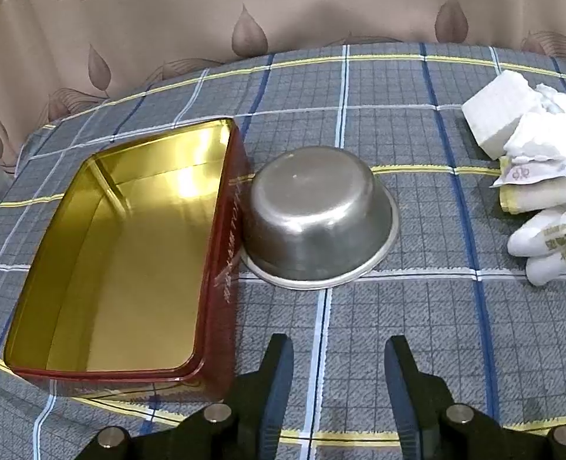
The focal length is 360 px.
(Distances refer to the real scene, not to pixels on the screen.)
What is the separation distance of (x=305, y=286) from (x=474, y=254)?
0.405 feet

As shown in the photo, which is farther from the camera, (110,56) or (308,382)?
(110,56)

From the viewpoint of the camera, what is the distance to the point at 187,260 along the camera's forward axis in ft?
0.933

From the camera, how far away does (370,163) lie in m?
0.314

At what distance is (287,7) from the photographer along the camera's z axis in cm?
42.7

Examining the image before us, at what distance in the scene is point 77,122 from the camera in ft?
1.792

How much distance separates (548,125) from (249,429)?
0.282 metres

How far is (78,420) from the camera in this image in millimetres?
207

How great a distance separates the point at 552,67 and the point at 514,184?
0.340 m

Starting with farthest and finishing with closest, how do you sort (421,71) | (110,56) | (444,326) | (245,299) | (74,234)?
(110,56)
(421,71)
(74,234)
(245,299)
(444,326)

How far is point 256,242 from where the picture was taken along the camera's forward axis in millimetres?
256

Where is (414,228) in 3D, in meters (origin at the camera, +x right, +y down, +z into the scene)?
(0.098, -0.002, 0.259)

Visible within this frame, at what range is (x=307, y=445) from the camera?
174 millimetres

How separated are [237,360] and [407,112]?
300 millimetres

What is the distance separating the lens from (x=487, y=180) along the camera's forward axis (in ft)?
0.905

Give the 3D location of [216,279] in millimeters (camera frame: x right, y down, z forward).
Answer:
(-40, 29, 213)

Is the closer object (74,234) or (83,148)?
(74,234)
